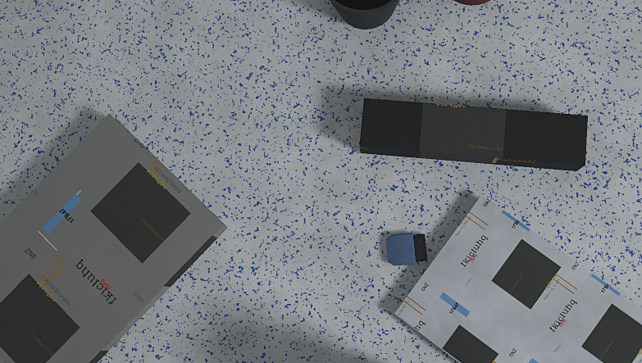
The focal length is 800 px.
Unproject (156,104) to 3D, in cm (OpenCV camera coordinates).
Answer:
(-17.0, -8.0, 83.0)

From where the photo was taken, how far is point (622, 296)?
2.456 feet

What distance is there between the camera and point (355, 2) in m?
0.826

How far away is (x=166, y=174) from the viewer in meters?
0.794

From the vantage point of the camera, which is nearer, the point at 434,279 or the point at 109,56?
the point at 434,279

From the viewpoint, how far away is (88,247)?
0.788 m

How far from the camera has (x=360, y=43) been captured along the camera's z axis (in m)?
0.823

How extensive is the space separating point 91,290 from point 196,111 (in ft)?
0.678

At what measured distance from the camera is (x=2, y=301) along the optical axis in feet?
2.579

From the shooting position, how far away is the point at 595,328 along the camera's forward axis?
29.36 inches

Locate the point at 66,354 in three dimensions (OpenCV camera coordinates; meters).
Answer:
(-0.245, 0.167, 0.773)

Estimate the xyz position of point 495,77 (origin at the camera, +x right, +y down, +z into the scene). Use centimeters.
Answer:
(17.6, -10.5, 80.6)

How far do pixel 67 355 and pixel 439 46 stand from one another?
0.477 metres

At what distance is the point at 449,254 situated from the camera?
2.518 ft

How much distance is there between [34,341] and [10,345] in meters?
0.024

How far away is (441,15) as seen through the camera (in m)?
0.821

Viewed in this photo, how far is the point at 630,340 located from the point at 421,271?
20.3cm

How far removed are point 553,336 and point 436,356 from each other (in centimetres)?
11.1

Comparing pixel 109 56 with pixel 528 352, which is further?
pixel 109 56

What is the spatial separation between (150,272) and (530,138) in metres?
0.387
